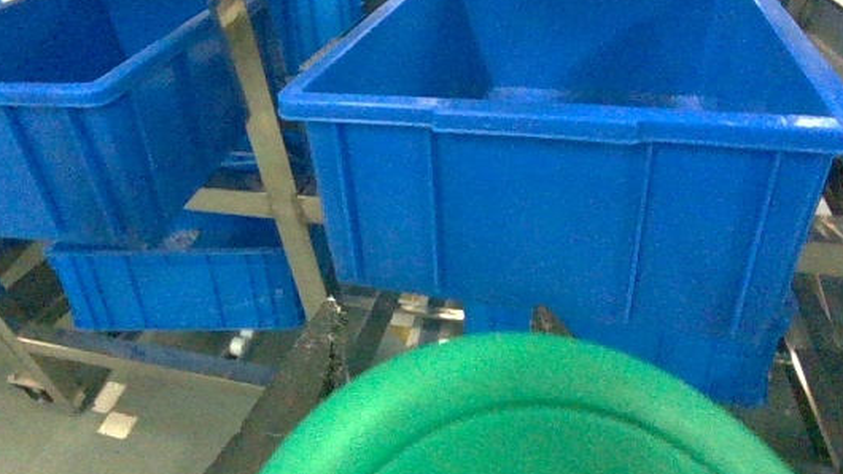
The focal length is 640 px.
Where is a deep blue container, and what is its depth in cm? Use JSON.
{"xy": [603, 139], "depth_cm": 37.3}
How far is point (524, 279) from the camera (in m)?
0.469
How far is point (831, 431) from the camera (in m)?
0.830
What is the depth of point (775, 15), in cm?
52.1
